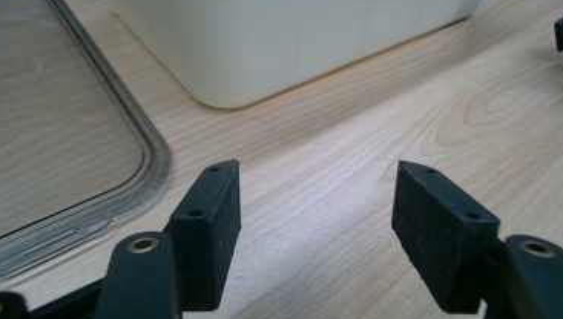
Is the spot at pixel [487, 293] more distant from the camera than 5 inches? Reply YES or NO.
NO

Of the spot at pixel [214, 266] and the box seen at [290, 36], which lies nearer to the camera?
the spot at pixel [214, 266]

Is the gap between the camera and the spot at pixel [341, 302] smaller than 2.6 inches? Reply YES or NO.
NO

